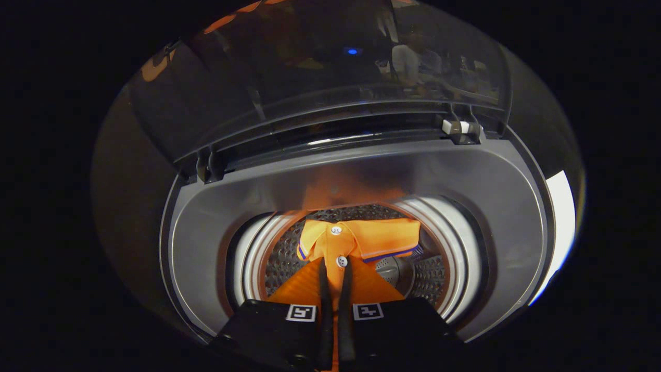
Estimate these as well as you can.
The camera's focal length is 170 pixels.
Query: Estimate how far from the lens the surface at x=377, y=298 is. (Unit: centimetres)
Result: 7.6 centimetres
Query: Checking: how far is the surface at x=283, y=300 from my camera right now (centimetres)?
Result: 7.5 centimetres
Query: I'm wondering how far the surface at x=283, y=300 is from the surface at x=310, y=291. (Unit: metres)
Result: 0.020 metres
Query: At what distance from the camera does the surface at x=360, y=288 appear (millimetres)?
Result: 88 millimetres
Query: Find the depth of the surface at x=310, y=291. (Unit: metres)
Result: 0.087 metres
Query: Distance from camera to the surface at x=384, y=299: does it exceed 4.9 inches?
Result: No
